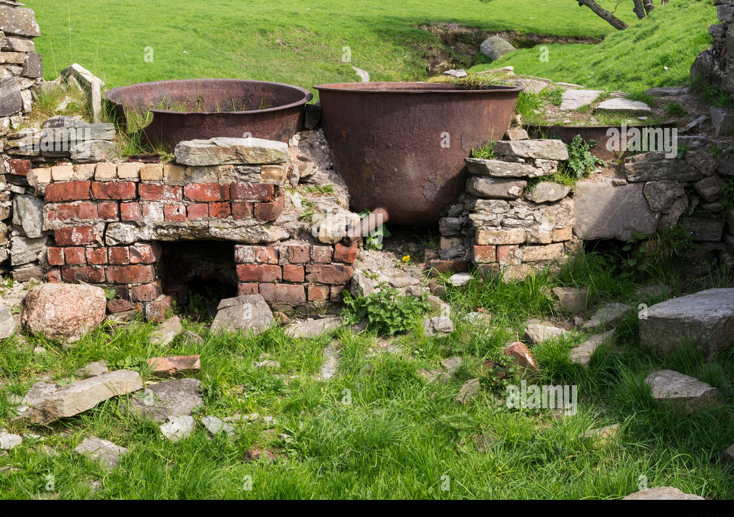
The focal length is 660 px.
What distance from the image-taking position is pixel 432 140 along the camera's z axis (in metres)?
4.84

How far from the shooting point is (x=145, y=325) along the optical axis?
438 centimetres

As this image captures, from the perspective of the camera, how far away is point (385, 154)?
4.89 m

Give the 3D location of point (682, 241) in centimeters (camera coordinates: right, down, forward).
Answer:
(230, -12, 489)

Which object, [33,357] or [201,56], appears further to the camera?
[201,56]

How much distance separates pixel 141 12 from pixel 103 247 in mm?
12840

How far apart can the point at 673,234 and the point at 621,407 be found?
1.95m

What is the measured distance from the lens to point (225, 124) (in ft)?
15.5

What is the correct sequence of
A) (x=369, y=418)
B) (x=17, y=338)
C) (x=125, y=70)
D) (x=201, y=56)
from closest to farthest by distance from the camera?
(x=369, y=418) → (x=17, y=338) → (x=125, y=70) → (x=201, y=56)

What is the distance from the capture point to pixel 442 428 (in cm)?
333

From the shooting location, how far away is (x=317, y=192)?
5009mm

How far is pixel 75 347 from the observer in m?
4.08

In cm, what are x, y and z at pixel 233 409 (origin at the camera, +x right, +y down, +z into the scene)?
(-72, 81, 353)

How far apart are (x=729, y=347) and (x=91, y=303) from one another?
12.8 feet

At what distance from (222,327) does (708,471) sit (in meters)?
2.88

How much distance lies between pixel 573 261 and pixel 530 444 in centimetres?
202

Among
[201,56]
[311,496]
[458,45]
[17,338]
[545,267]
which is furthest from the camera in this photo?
[458,45]

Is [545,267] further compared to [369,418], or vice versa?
[545,267]

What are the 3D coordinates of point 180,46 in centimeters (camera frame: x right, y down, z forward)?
(-380, -431, 1329)

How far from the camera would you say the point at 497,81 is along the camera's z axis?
588cm

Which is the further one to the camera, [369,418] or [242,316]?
[242,316]

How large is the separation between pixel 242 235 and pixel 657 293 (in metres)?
2.92

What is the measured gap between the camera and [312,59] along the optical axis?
1419cm
